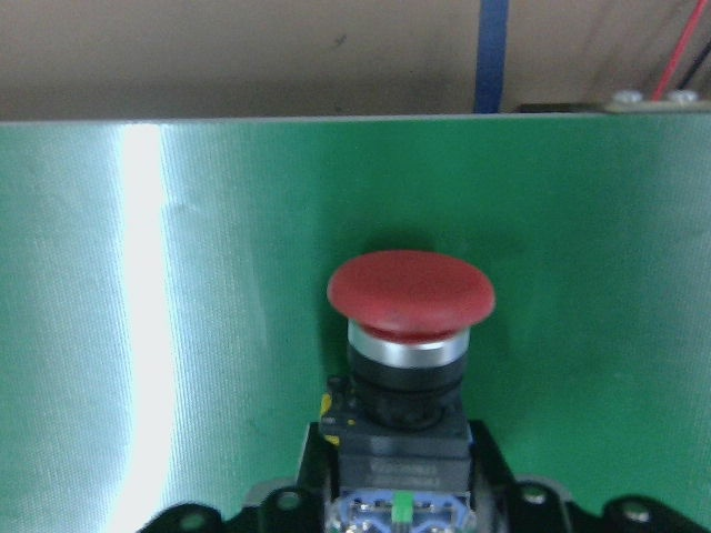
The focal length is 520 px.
Who is nearer to the camera, pixel 62,163 or pixel 350,89?
Answer: Pixel 62,163.
closest to cam between pixel 432,432 and pixel 640,94?
Answer: Pixel 432,432.
What's the length of the vector from pixel 201,146 to pixel 350,89?
Answer: 80 mm.
